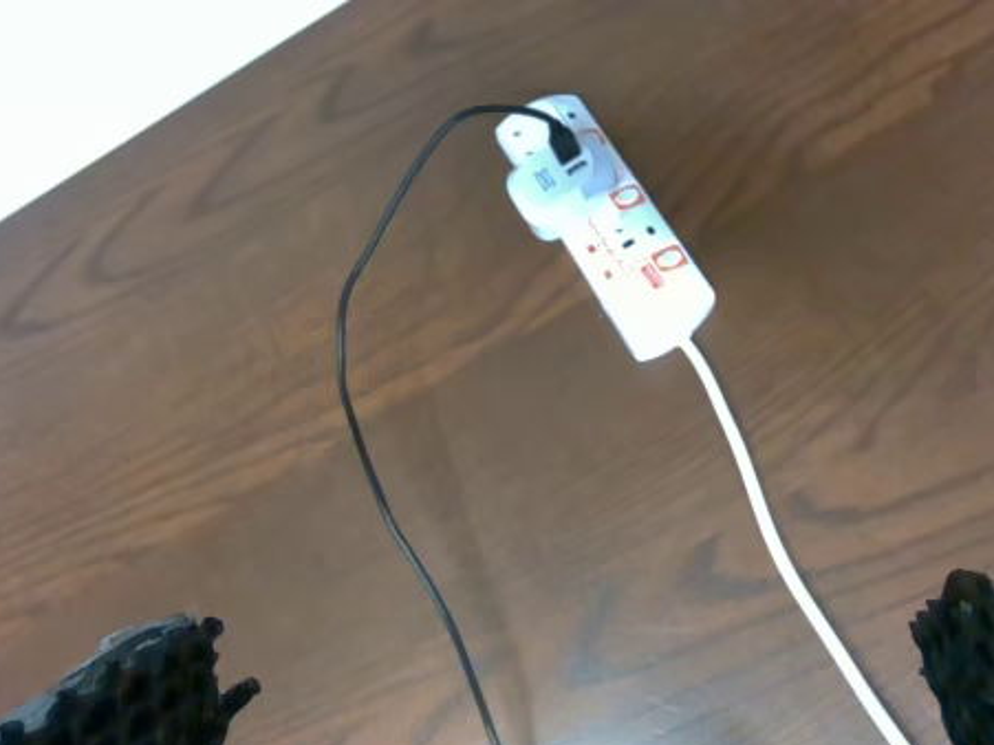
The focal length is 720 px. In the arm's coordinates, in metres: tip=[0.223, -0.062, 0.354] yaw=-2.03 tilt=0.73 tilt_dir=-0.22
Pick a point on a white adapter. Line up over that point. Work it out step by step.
White adapter: pixel (585, 206)
Spot straight below the gripper: (670, 614)
Gap right in the image ≈ -0.044 m
Gap up in the image ≈ 0.259 m
Image right, in the arm's axes = (cos(yaw), sin(yaw)) = (cos(-2.03), sin(-2.03)) = (-0.443, -0.896)
Image up, in the arm's axes = (-sin(yaw), cos(yaw)) = (0.896, -0.443)
Move = gap right × image right + gap up × image up = -0.044 × (-0.443, -0.896) + 0.259 × (0.896, -0.443) = (0.252, -0.075) m
New position = tip + move = (0.223, -0.062) + (0.252, -0.075) = (0.475, -0.137) m
Distance to move = √(0.252² + (-0.075)²) = 0.263 m
Lined up to begin with (within 0.02 m)? 0.263 ≥ 0.02, so no
